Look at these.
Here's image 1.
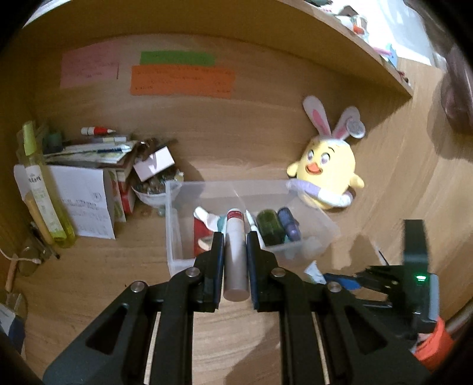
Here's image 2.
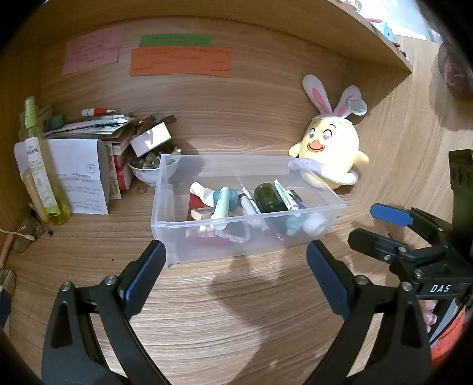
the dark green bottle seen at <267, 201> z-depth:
281 mm
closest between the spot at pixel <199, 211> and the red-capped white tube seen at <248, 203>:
The spot at pixel <199, 211>
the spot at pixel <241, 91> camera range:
355 mm
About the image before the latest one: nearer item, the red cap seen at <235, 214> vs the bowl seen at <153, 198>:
The red cap
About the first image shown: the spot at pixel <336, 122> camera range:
443 mm
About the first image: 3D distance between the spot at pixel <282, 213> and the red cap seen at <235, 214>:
195 mm
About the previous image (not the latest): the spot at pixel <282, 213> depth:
322 mm
